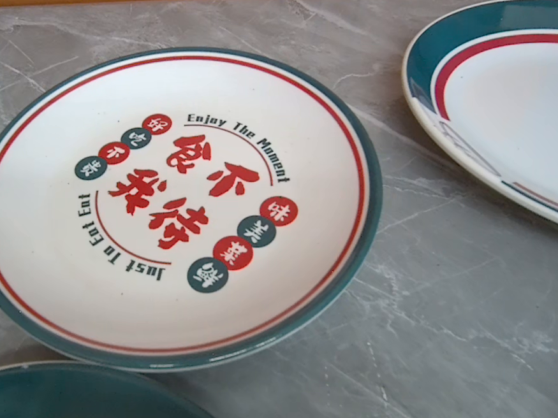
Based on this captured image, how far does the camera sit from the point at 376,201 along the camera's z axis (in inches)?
7.98

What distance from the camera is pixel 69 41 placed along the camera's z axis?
1.046ft

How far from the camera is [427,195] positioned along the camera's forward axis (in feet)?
0.796

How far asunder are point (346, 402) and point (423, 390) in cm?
2.9

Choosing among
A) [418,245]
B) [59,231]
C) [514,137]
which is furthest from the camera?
[514,137]

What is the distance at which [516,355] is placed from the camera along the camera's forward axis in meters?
0.191

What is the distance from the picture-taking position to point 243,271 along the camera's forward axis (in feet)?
0.645

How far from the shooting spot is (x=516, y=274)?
0.708 feet

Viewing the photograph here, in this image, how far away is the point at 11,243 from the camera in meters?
0.181

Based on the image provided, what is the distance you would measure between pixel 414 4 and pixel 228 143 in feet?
0.711

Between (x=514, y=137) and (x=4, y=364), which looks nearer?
(x=4, y=364)

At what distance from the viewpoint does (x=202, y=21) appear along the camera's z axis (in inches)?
13.65

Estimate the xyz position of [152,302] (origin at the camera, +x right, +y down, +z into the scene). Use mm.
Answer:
(-57, 39, 182)

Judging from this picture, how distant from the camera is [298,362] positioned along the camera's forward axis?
0.586 feet

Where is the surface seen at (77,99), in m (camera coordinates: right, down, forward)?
(-0.125, -0.064, 0.247)

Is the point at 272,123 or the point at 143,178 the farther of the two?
the point at 272,123

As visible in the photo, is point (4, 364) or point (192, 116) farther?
point (192, 116)

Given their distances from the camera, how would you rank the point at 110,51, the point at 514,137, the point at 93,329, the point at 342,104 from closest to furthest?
1. the point at 93,329
2. the point at 342,104
3. the point at 514,137
4. the point at 110,51

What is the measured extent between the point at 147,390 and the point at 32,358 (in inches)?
2.56

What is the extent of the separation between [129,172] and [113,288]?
7.1 centimetres

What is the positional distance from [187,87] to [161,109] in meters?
0.023

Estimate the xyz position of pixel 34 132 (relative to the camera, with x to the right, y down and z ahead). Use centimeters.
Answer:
(-14.2, -4.2, 22.5)

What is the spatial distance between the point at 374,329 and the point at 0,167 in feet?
0.646
